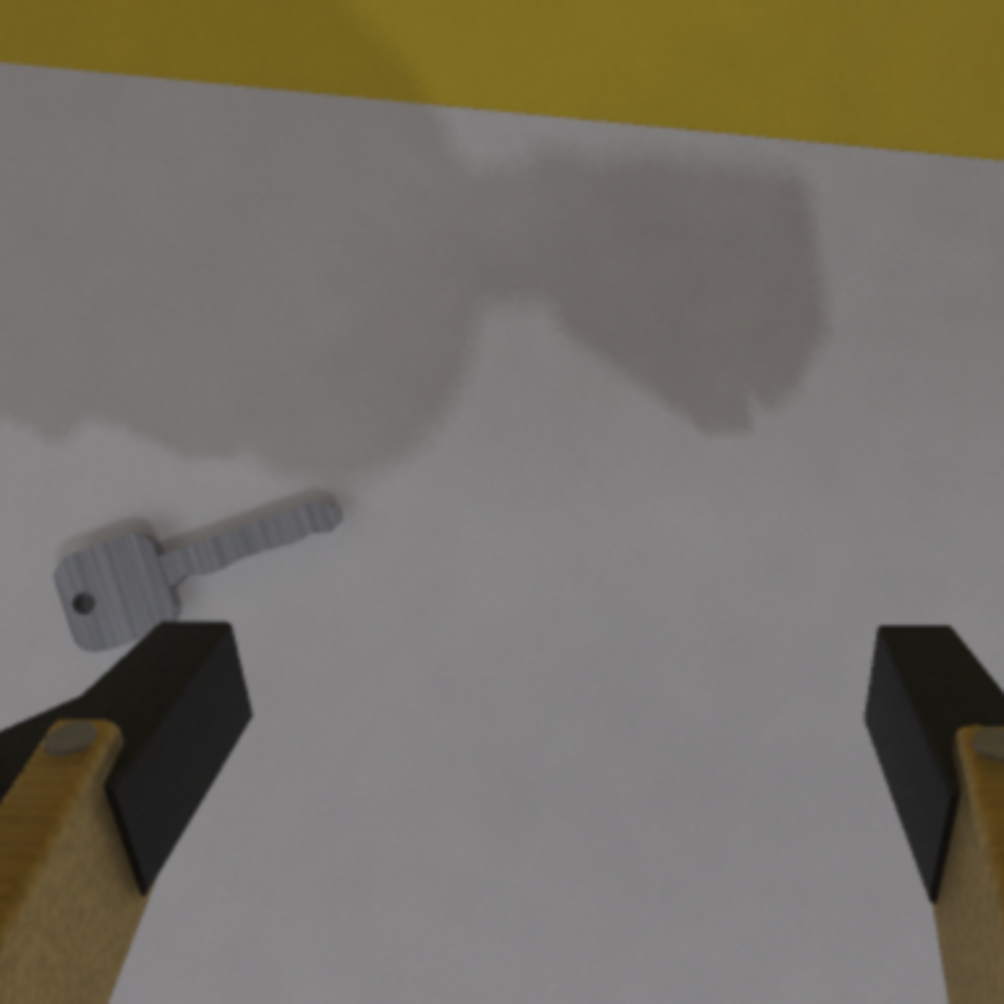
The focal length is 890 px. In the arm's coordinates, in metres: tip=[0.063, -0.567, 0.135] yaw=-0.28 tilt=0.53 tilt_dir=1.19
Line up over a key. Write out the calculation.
Key: pixel (155, 576)
Going straight down, the gripper lands at: (562, 641)
Gap right in the image ~ -0.071 m
Gap up in the image ~ 0.012 m
Image right, in the arm's axes = (cos(yaw), sin(yaw)) = (cos(-0.28), sin(-0.28)) = (0.961, -0.276)
Image up, in the arm's axes = (-sin(yaw), cos(yaw)) = (0.276, 0.961)
Move = gap right * image right + gap up * image up = -0.071 * (0.961, -0.276) + 0.012 * (0.276, 0.961) = (-0.065, 0.031) m
Target = tip + move = (0.063, -0.567) + (-0.065, 0.031) = (-0.002, -0.536) m
Distance to move = sqrt((-0.065)**2 + 0.031**2) = 0.072 m
Lined up before moving (within 0.02 m)? 0.072 >= 0.02, so no
